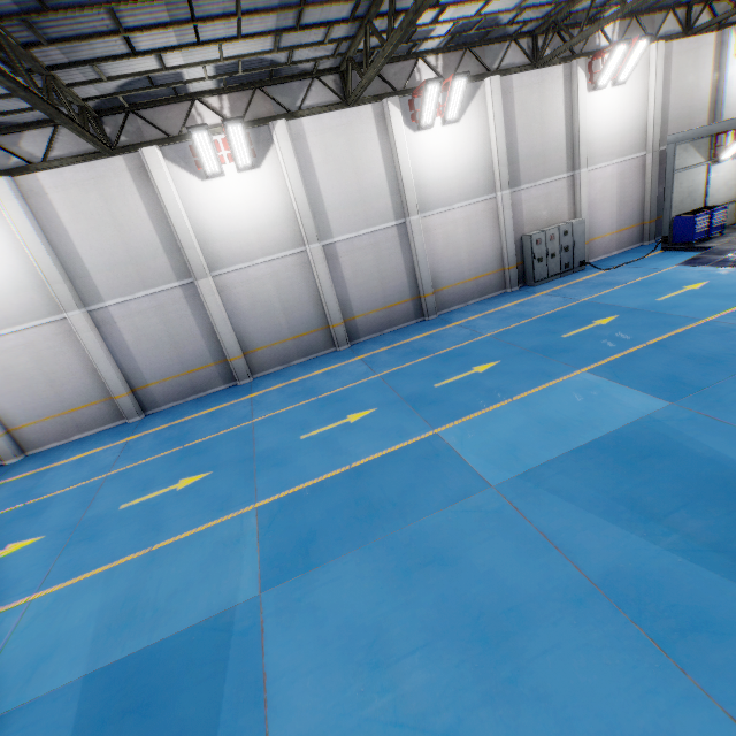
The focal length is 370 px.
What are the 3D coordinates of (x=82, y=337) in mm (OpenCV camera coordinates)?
(-9252, -987, 11914)

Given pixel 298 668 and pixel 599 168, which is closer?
pixel 298 668

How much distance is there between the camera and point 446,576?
4965 mm

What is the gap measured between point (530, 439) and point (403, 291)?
30.5ft

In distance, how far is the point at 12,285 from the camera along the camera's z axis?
36.6 ft

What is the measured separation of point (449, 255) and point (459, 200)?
2116 millimetres

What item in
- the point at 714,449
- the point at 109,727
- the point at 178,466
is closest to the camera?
the point at 109,727

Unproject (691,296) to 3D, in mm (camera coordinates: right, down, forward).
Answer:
(9869, -2191, 11219)

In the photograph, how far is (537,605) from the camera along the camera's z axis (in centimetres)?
436

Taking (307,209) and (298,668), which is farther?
(307,209)

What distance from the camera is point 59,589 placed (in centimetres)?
653

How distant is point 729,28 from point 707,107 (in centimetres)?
282

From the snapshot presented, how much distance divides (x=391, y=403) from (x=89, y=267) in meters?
10.4

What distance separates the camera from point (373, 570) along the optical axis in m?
5.32

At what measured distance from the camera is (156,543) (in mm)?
6996

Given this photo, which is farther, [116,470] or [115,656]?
[116,470]

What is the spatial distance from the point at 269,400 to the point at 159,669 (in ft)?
25.2

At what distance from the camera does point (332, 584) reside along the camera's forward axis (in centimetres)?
528

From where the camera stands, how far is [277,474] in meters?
8.07

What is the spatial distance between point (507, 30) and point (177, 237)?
13.4m

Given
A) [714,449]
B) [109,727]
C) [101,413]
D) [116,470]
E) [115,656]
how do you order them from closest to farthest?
[109,727]
[115,656]
[714,449]
[116,470]
[101,413]

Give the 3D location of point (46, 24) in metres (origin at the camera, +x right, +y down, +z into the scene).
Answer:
(-5.92, -6.33, 6.78)

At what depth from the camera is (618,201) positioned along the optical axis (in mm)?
16891
